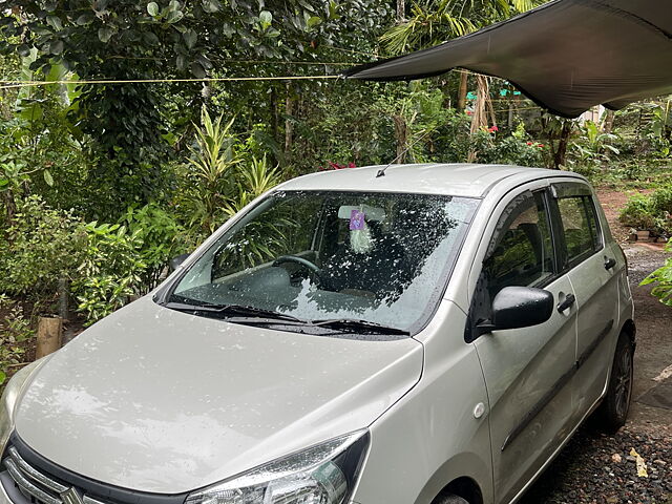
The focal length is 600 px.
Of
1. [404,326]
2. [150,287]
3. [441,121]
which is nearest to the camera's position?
[404,326]

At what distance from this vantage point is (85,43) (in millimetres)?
4668

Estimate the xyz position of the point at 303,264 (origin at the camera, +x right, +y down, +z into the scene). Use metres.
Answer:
(-0.16, 0.06, 2.95)

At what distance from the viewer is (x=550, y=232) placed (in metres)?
3.23

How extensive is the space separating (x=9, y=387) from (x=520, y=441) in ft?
7.25

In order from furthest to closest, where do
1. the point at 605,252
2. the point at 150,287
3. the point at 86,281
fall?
the point at 150,287
the point at 86,281
the point at 605,252

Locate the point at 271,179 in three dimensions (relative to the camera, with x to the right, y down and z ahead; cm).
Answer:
(-68, -77, 629)

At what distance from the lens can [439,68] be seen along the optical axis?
18.7 feet

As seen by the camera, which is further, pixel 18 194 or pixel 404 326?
pixel 18 194

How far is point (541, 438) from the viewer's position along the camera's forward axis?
280 cm

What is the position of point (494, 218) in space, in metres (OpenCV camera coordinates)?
(0.72, -0.15, 2.72)

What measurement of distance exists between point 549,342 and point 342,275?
1040 millimetres

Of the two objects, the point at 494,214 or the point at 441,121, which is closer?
the point at 494,214

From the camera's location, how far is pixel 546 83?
6340 millimetres

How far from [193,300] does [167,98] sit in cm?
481

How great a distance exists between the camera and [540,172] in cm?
342

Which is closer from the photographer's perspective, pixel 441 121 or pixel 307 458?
pixel 307 458

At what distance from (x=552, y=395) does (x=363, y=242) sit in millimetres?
1173

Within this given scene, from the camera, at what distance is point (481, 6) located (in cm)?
1130

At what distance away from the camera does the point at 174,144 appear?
739 centimetres

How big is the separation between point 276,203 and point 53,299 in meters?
3.04

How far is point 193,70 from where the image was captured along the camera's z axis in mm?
4867

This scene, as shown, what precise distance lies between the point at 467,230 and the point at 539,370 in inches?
28.9
